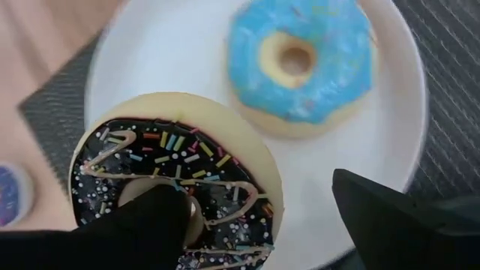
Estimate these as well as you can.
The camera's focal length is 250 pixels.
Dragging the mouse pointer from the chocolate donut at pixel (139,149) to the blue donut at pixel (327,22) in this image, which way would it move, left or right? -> Right.
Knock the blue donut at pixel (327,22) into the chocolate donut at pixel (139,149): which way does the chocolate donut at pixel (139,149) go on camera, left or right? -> Left.
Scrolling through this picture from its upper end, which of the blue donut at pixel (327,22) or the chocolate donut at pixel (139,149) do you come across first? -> The blue donut.
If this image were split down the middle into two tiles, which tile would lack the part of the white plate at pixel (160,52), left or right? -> Right.
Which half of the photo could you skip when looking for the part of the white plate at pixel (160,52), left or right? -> Right.
